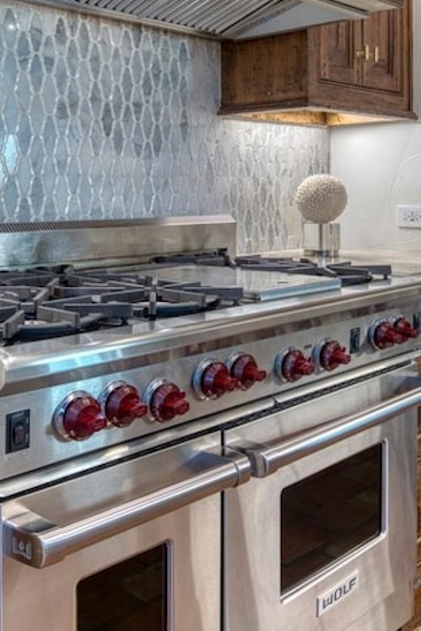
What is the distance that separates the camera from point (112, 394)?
1.21m

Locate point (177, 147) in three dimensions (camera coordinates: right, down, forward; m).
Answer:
(-0.10, -0.52, 2.26)

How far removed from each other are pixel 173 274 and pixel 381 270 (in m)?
0.54

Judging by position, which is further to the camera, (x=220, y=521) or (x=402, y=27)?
(x=402, y=27)

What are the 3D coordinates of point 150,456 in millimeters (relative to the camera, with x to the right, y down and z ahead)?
(-104, 234, 1334)

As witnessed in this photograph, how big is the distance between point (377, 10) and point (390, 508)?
4.30 ft

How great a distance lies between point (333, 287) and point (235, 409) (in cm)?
40

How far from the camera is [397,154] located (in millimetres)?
2733

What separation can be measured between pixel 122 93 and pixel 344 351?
956 millimetres

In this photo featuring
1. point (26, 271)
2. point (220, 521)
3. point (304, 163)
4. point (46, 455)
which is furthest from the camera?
point (304, 163)

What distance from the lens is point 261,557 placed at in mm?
1595

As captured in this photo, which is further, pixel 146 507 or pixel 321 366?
pixel 321 366

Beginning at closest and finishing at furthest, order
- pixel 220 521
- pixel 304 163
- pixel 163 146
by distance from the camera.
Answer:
pixel 220 521, pixel 163 146, pixel 304 163

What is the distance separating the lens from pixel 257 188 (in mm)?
2576

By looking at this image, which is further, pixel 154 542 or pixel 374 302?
pixel 374 302

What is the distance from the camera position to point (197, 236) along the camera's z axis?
2290mm

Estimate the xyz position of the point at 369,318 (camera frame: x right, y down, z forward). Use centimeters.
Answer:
(38, 0, 184)

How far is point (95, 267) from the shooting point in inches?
77.5

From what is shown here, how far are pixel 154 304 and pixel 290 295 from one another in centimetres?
35

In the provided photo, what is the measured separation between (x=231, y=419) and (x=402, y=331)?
647mm

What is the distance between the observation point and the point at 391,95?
2.57 metres

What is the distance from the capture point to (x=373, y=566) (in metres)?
1.97

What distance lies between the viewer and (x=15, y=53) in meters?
1.79
